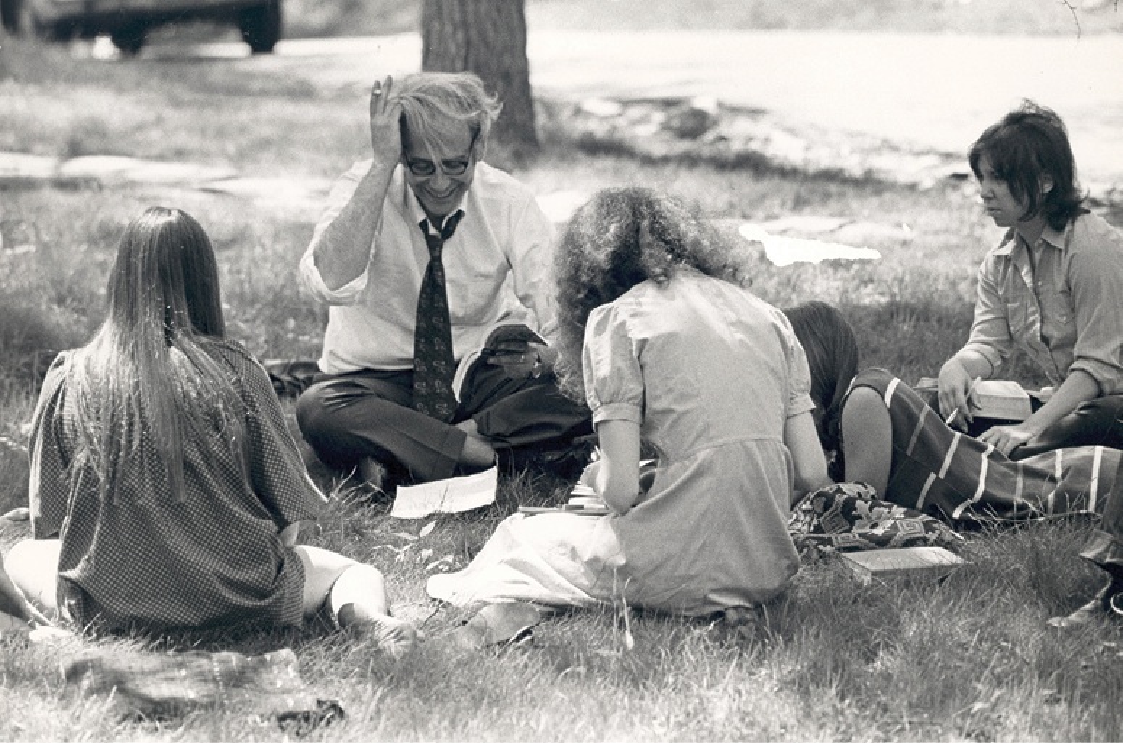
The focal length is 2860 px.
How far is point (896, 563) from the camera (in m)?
7.281
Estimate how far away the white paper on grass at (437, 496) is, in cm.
864.1
